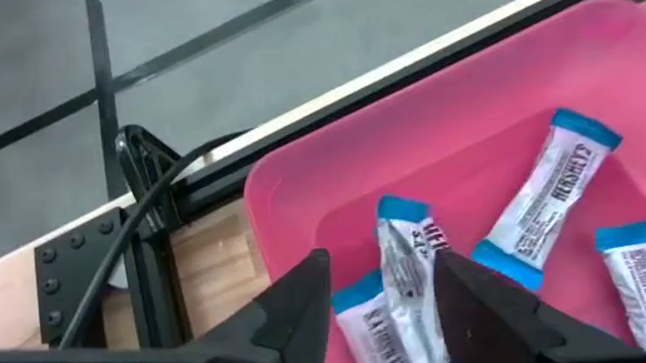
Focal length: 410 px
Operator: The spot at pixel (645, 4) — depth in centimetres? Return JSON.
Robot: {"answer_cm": 23.1}
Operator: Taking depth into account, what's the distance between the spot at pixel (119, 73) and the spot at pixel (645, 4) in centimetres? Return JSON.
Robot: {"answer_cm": 172.8}
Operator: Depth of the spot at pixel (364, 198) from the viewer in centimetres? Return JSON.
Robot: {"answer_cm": 23.3}
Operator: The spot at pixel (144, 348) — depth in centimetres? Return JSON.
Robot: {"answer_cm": 21.6}
